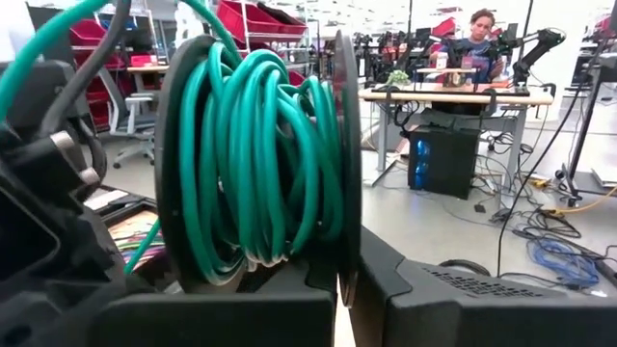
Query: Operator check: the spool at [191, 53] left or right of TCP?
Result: left
